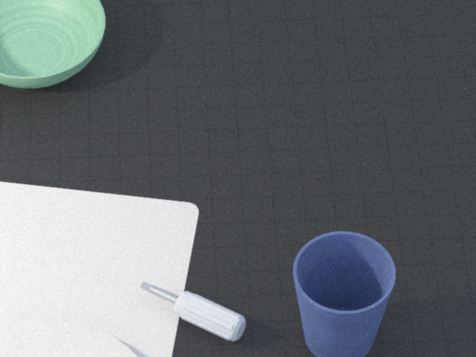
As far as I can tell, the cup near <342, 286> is 1.85 meters from the camera.
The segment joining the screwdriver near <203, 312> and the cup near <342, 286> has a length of 0.13 meters.
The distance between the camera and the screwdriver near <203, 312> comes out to 1.84 meters.
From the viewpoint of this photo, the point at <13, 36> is 2.08 meters away.
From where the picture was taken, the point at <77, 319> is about 1.86 meters away.
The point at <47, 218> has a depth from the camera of 1.94 meters.
